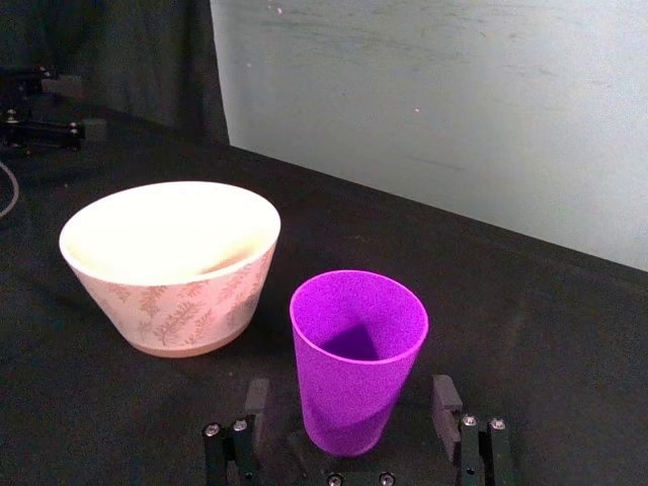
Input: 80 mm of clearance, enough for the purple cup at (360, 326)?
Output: Yes.
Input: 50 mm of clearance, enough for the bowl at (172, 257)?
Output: No.
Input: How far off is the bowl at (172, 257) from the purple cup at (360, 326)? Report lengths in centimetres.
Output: Approx. 17.5 cm.
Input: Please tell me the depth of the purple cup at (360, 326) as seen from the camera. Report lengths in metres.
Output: Approx. 0.223 m.
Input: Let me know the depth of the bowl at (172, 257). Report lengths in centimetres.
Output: Approx. 32.0 cm.
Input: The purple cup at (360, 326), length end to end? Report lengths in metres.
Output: Approx. 0.094 m.
